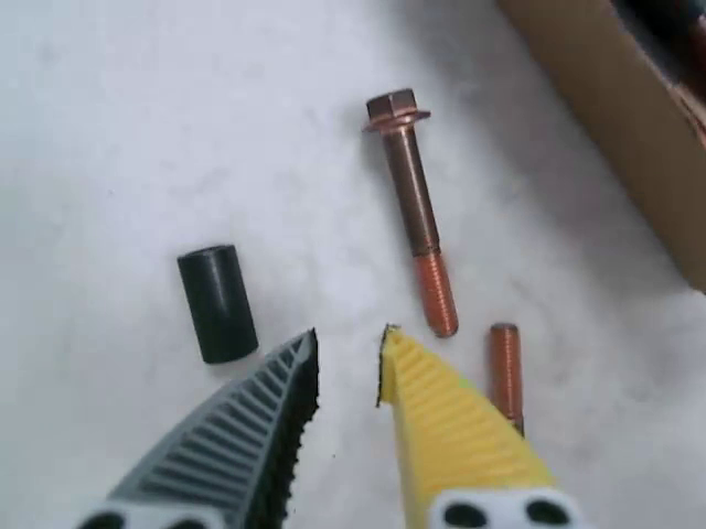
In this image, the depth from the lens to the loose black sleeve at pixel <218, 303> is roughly 153 mm.
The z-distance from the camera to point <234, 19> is 159 mm.
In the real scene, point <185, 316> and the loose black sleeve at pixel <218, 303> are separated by 25 mm, point to point.
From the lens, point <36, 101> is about 166 mm away.
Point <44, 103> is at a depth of 165 mm.
